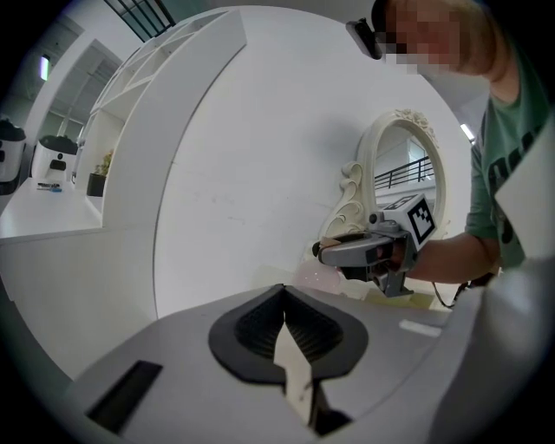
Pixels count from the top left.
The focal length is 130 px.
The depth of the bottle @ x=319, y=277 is 19cm.
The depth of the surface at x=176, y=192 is 45cm.
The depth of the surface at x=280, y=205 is 43cm.
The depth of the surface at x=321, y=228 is 44cm.
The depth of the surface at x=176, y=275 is 47cm.
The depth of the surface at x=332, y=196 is 43cm.
